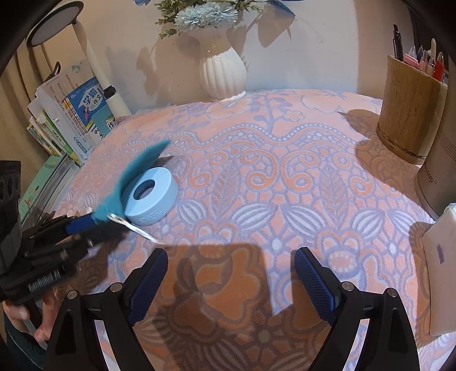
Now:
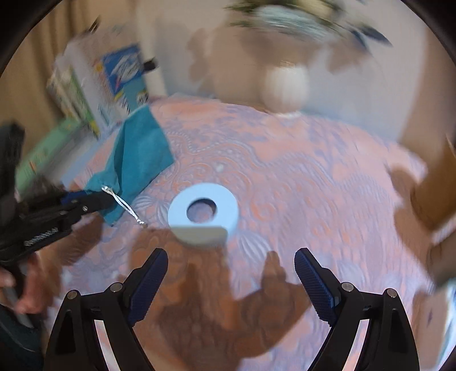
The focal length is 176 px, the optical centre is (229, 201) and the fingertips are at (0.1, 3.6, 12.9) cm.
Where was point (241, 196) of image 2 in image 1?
[181, 173]
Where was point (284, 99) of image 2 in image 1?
[222, 84]
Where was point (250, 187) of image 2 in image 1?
[190, 163]
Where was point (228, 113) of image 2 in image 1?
[179, 113]
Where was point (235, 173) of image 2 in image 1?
[178, 157]
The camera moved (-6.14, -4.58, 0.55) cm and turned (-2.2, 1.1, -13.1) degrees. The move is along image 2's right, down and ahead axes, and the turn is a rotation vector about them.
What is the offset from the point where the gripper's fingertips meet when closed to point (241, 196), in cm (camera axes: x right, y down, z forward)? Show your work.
In image 1: (181, 173)
Lens distortion: small
With the camera's turn undone = (181, 173) rotated by (2.2, -1.1, 13.1) degrees = (185, 155)
Disparity in x = 185 - 241 = -56 px
Pixels from centre = 185 - 229 = -44 px
Depth = (focal length * move right - pixels from centre * move ahead) / disparity = (176 * (-6.14) - (-44) * 0.55) / (-56) = (-1080.64 - (-24.2)) / (-56) = -1056.44 / (-56) = 18.9 cm
Right of the camera = (x - centre x) * depth / focal length = (241 - 229) * 18.9 / 176 = 1.3 cm
Down from the camera = (y - centre y) * depth / focal length = (196 - 201) * 18.9 / 176 = -0.5 cm
Offset = (right, down, depth) - fingertips = (1.3, -0.5, 18.9) - (0.1, 3.6, 12.9) = (1.2, -4.1, 6.0) cm
Would the fingertips close on that exact spot? no
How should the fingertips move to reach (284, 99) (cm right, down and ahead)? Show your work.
In image 1: (222, 84)
Lens distortion: too large to triangulate
Depth by eye ≈ 25.2 cm
Right of the camera ≈ 9.2 cm
Down from the camera ≈ -17.3 cm
Offset = (right, down, depth) - fingertips = (9.2, -17.3, 25.2) - (0.1, 3.6, 12.9) = (9.1, -20.9, 12.3) cm
Would the fingertips close on that exact spot? no
